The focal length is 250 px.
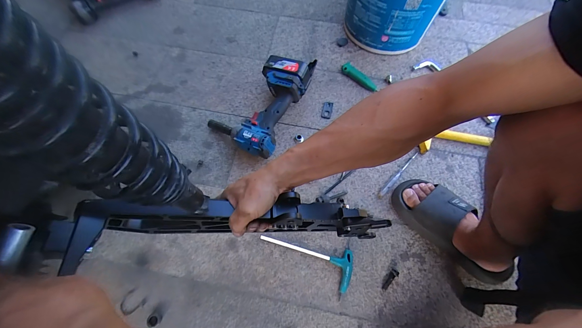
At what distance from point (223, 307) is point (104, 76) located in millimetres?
670

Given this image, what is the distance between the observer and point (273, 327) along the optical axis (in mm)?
480

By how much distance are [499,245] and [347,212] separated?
290mm

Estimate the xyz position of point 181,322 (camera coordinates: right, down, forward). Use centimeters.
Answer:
(-21.2, 30.6, 48.2)

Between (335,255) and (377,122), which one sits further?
(335,255)

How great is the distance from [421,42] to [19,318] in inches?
36.93

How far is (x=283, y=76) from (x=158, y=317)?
571mm

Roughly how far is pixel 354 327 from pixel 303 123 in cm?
46.3

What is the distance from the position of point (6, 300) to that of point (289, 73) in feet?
1.852

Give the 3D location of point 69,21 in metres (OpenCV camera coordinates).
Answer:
(-0.627, -0.403, 0.707)

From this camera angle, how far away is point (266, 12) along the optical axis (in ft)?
2.578

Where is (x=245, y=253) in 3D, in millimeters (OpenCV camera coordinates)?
(-98, 191, 531)

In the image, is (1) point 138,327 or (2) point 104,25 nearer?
(1) point 138,327

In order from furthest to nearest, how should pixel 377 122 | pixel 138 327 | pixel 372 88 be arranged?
pixel 372 88 > pixel 138 327 > pixel 377 122

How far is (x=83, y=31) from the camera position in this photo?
0.719m

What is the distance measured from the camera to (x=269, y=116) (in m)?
0.587

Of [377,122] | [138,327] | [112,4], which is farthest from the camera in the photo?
[112,4]

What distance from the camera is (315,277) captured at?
516 millimetres

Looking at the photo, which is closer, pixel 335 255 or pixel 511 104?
pixel 511 104

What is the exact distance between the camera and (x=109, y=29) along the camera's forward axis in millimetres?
739

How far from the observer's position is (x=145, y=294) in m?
0.498

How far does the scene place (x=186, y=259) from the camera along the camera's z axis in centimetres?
52.4

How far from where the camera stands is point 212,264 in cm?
52.2
